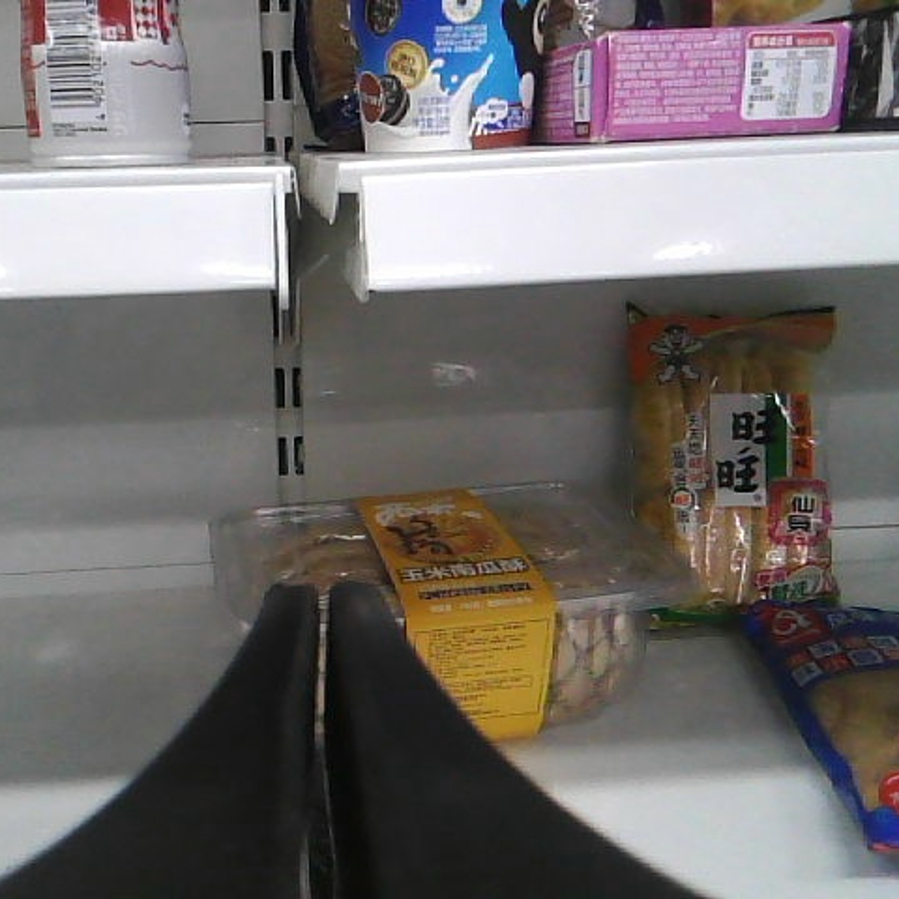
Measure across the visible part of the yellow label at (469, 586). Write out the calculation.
True size: about 14.9 cm
Edge pixels: (433, 493), (527, 734)
Size in pixels = sqrt((527 - 433)^2 + (734 - 493)^2) = 259 px
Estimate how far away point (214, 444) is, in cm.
63.4
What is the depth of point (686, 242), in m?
0.229
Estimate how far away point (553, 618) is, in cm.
44.4
